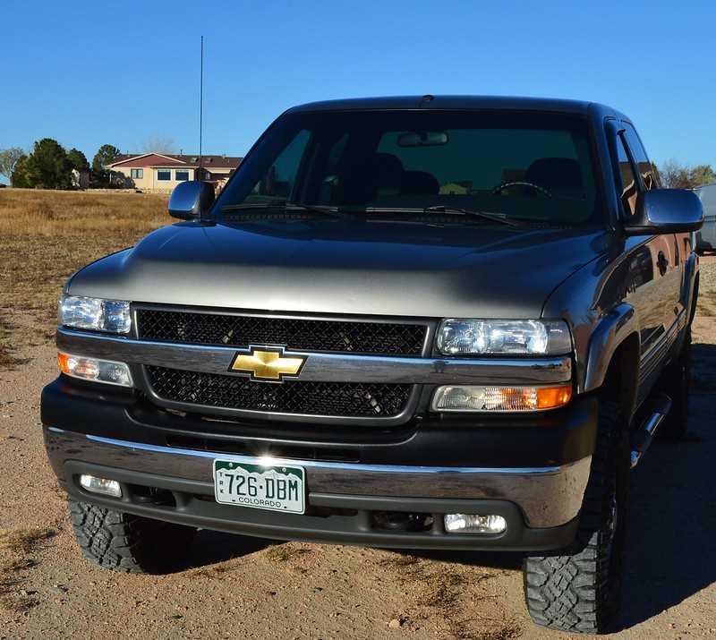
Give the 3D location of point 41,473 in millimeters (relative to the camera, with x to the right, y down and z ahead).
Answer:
(-1694, 819, 5453)

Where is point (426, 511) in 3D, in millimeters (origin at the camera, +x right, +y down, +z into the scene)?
(205, 574, 3053)

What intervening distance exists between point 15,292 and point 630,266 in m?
11.0

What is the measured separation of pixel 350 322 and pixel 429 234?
711 millimetres

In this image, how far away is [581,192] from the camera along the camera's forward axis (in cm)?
427

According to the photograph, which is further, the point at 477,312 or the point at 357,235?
the point at 357,235

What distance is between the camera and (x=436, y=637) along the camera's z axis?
3574 millimetres

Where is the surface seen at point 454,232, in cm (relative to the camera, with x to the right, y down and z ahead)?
(35, -32, 373)

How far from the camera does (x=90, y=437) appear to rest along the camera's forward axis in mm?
3389

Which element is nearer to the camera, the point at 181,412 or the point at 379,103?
the point at 181,412

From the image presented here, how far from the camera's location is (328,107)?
197 inches

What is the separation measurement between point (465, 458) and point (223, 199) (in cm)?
212

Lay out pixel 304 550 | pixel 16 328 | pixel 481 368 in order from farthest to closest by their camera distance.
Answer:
pixel 16 328
pixel 304 550
pixel 481 368

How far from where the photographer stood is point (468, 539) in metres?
3.13

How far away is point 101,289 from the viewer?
3471 millimetres

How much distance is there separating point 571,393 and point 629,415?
95 cm

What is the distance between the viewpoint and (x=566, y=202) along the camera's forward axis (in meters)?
4.22

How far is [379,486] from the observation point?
3045 millimetres

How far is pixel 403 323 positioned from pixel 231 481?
0.74m

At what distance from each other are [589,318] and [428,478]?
746mm

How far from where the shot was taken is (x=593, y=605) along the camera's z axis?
11.4ft

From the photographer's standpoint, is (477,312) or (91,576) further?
(91,576)

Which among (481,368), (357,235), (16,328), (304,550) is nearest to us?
(481,368)
